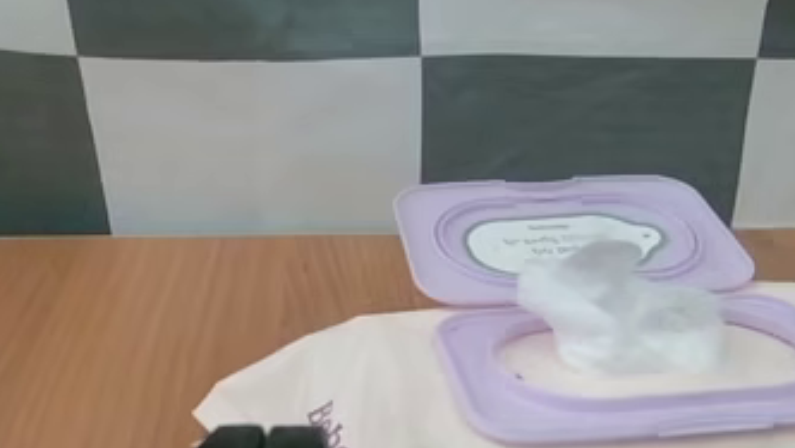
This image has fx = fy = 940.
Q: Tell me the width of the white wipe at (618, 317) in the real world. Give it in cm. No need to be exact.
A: I'd put it at 5 cm.
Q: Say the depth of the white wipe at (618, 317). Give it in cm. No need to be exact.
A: The camera is 25 cm from the white wipe at (618, 317).
